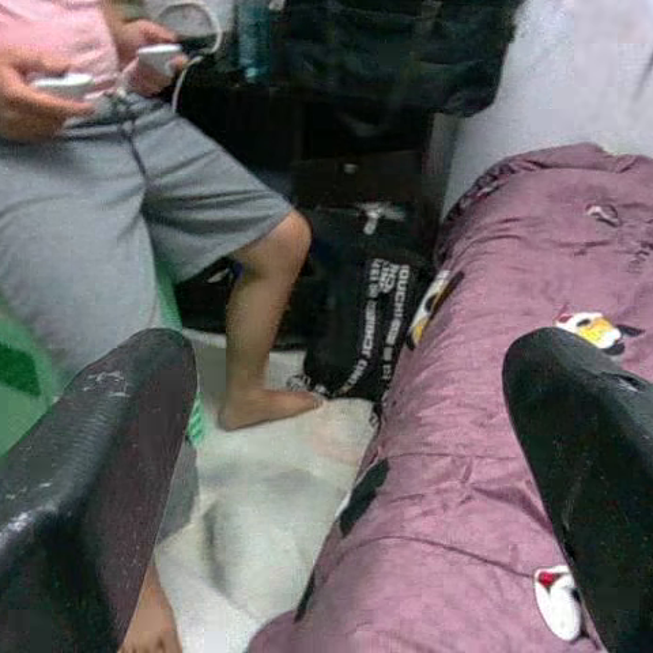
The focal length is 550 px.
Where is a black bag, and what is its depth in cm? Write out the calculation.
Position in the image: (372, 255)
Opposite edges: (366, 397), (370, 204)
Apparent size = √((370 - 366)² + (397 - 204)²) = 193 px
True size ≈ 44.0 cm
Distance from the camera = focal length × true size / apparent size = 550 × 44.0 / 193 = 125.4 cm
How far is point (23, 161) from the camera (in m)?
0.670
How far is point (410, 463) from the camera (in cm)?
63.8
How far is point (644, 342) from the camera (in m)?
0.767
